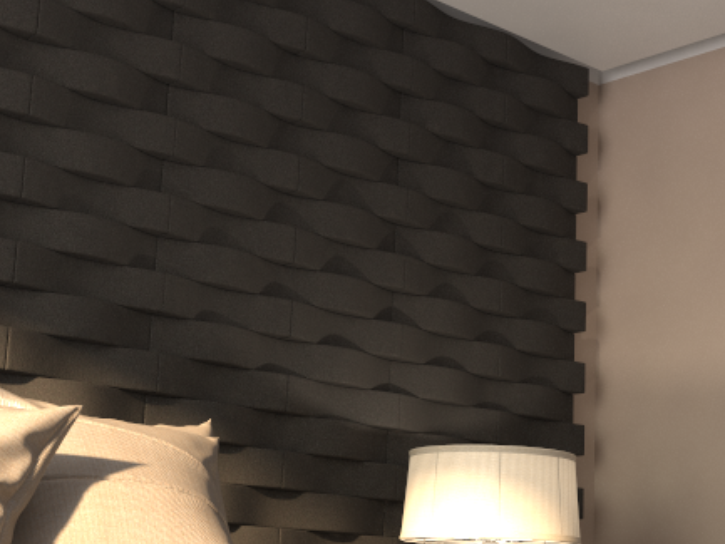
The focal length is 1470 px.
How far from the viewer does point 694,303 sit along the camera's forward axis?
458 cm

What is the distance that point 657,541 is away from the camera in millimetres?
4523

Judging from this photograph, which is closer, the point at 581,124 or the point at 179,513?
the point at 179,513

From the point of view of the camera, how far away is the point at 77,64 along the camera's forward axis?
359 centimetres

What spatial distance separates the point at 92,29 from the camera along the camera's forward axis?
144 inches

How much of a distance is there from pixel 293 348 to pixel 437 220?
0.69m

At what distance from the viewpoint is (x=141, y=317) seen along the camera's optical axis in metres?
3.64

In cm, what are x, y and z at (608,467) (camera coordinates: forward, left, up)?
(473, -80, -64)

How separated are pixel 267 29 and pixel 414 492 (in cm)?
131

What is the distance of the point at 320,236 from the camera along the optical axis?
4032 millimetres

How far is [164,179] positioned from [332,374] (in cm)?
69

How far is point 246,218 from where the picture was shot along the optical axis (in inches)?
153

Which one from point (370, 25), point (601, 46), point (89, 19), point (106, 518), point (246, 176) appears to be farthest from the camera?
point (601, 46)

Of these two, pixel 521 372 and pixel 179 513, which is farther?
pixel 521 372

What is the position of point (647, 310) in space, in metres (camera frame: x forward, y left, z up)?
(4.72, -0.92, -0.12)

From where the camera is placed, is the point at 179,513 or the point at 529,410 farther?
the point at 529,410

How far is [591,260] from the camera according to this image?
4.91 meters

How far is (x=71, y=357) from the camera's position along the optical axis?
137 inches

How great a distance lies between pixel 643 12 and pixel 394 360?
1.32 meters

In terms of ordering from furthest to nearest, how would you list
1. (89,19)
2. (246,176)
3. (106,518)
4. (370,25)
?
(370,25) → (246,176) → (89,19) → (106,518)

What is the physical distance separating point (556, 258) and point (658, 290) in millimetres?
348

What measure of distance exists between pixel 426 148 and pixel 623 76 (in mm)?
998

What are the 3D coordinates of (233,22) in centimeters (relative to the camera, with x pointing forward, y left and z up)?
(396, 34, 66)
